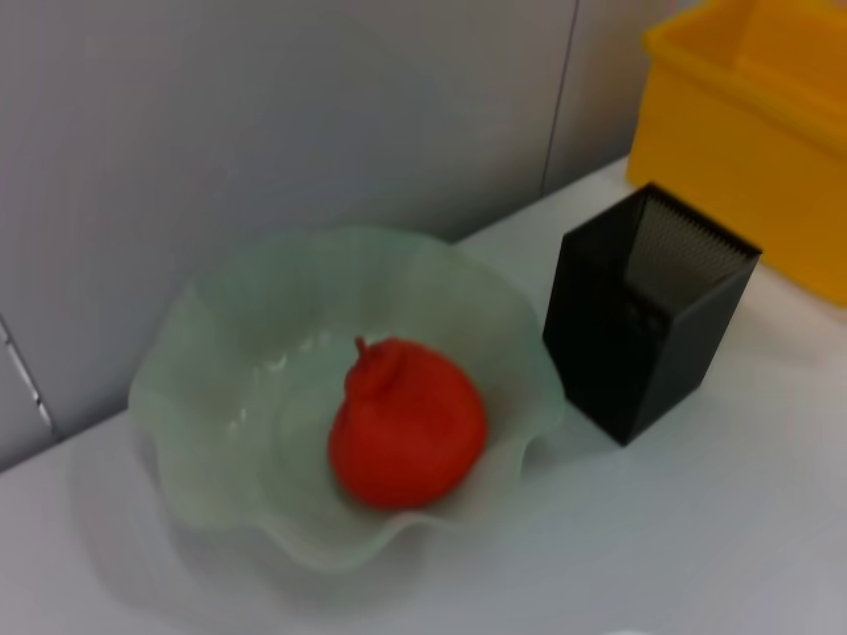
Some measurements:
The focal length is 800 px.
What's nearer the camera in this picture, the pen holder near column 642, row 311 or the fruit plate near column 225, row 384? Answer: the pen holder
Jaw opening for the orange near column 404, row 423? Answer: 77 mm
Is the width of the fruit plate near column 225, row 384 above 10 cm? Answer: yes
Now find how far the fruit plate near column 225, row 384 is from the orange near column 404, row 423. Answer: 119 mm
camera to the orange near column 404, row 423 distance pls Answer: 398 mm
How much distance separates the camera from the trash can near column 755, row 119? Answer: 495 mm
